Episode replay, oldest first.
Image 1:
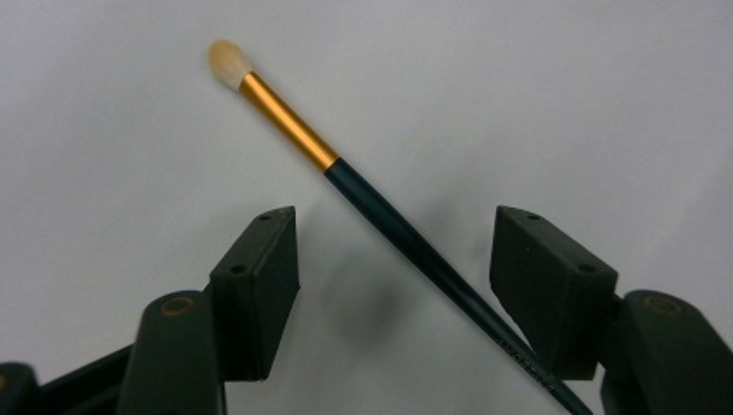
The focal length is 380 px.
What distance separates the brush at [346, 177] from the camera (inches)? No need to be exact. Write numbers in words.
five inches
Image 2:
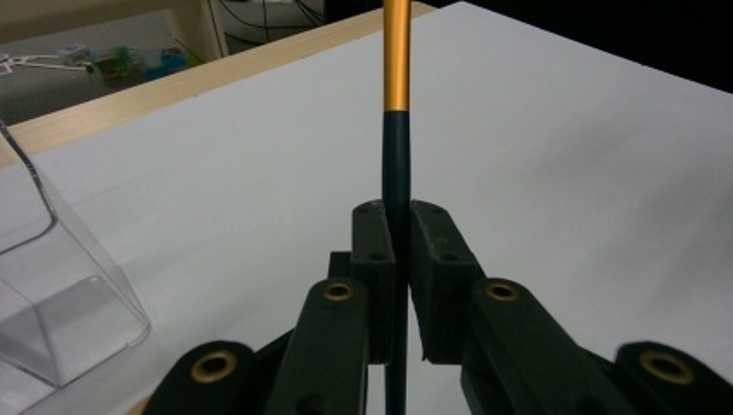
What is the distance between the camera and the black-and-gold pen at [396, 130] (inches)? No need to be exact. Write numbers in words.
four inches
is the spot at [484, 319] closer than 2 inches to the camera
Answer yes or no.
no
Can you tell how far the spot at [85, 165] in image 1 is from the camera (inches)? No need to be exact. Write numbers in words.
five inches
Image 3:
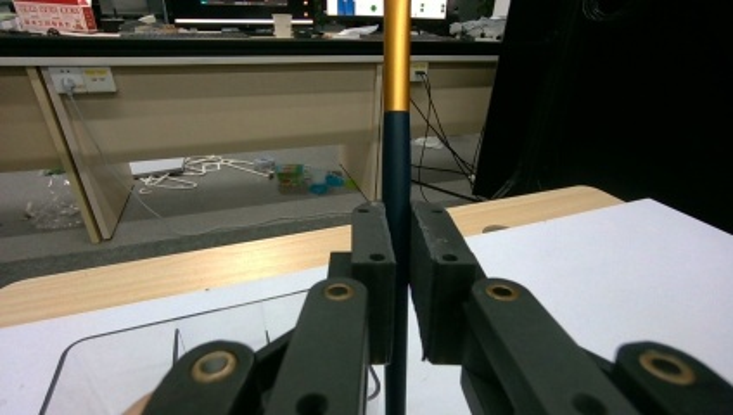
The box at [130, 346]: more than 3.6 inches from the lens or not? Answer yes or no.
yes
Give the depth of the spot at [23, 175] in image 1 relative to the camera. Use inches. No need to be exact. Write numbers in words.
four inches
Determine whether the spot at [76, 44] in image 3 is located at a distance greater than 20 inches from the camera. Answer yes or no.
yes
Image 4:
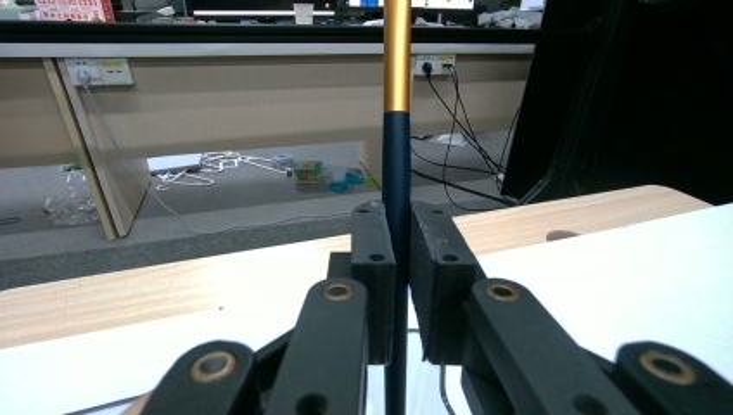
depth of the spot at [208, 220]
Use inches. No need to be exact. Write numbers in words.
sixty-seven inches
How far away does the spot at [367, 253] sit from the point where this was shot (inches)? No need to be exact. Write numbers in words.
three inches
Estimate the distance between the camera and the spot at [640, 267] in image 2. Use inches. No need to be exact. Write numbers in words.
nine inches
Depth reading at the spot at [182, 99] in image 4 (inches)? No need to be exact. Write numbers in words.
fifty-three inches
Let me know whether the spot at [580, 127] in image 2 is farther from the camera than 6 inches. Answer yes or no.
yes
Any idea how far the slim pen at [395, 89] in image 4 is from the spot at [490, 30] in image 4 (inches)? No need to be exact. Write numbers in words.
forty-four inches
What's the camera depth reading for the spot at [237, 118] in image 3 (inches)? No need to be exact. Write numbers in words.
fifty-eight inches
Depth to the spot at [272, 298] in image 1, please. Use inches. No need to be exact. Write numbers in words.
three inches
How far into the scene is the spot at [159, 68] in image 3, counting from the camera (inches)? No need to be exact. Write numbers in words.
fifty-one inches
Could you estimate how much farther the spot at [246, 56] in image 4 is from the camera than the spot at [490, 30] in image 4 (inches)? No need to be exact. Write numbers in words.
ten inches
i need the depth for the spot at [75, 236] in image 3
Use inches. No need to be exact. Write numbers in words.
sixty-three inches
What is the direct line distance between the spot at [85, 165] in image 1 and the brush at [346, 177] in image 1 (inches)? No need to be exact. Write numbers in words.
three inches
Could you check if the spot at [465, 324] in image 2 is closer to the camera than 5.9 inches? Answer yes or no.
yes
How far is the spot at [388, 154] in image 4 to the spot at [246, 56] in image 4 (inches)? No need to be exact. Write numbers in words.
fifty-four inches
